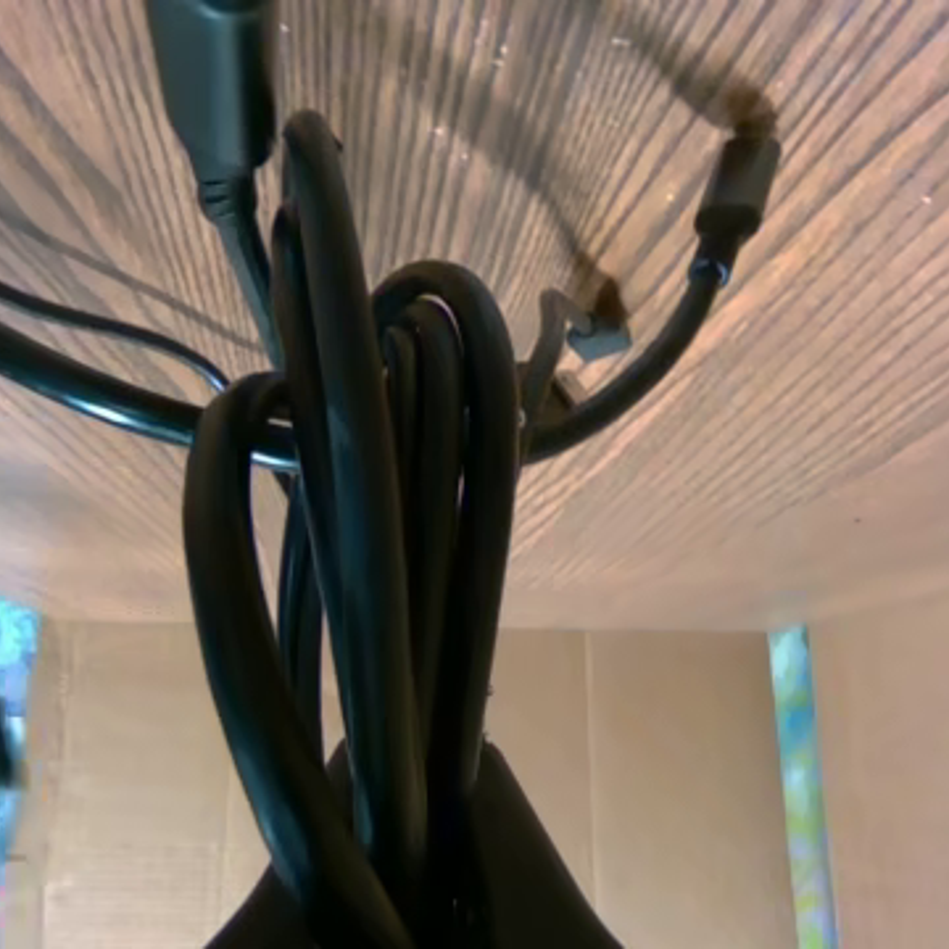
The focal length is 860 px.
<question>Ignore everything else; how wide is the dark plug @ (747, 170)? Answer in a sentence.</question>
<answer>That'd be about 1.3 centimetres.</answer>
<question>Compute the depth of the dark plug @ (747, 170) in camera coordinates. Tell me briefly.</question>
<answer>Roughly 16.9 centimetres from the viewpoint.</answer>
